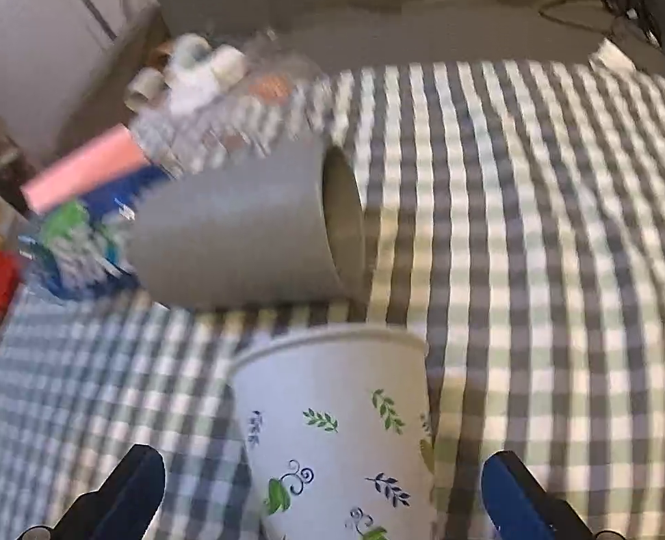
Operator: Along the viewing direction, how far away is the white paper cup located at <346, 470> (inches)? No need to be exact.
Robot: The white paper cup located at <346, 470> sits 4 inches from the camera.
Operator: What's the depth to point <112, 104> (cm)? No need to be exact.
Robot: Relative to the camera, point <112, 104> sits at a depth of 85 centimetres.
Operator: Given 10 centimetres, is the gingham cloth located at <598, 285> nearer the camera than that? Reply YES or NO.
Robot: NO.
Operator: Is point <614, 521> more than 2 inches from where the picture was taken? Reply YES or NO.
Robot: YES.
